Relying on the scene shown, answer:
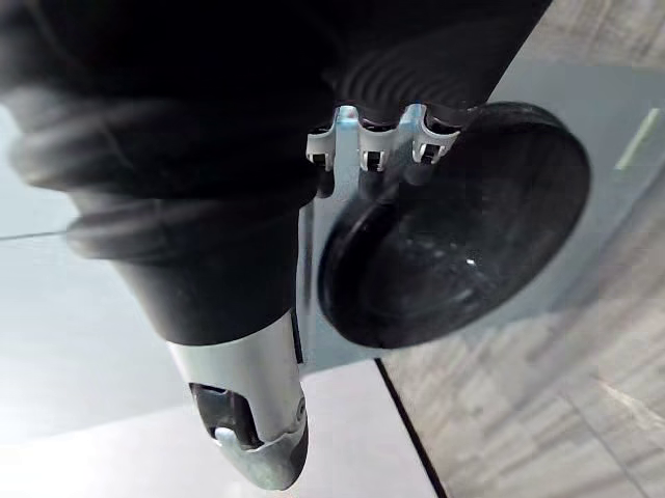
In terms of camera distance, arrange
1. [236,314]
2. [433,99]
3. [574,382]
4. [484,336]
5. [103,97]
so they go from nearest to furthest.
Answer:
[103,97] < [236,314] < [433,99] < [574,382] < [484,336]

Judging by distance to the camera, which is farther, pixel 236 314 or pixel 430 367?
pixel 430 367

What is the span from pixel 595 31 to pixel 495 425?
1150 mm

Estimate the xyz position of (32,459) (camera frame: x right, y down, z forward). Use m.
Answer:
(-1.028, 0.702, 1.074)

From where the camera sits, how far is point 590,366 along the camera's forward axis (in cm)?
74.5

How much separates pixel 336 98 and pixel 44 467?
1.590 metres

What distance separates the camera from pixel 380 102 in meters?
0.086

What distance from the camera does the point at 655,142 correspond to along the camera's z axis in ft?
1.727

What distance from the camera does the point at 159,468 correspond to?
114.0cm

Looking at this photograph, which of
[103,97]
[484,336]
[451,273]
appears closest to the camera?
[103,97]

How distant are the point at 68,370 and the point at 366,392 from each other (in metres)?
1.287

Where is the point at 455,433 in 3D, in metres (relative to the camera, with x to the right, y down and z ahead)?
(0.568, 0.752, 1.361)

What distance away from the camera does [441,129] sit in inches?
5.49

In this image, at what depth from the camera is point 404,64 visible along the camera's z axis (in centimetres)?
7.2

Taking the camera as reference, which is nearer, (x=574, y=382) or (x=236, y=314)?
(x=236, y=314)

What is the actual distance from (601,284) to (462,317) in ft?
1.258

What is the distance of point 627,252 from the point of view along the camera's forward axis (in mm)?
626

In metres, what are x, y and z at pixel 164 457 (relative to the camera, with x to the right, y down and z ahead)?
(-0.597, 0.735, 1.165)

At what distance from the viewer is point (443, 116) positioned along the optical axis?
0.125 metres

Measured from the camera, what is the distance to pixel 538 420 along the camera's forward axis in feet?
3.025

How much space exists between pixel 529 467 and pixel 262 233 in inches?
51.74

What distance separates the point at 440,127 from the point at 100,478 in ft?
4.936

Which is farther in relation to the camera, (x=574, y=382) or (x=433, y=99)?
(x=574, y=382)
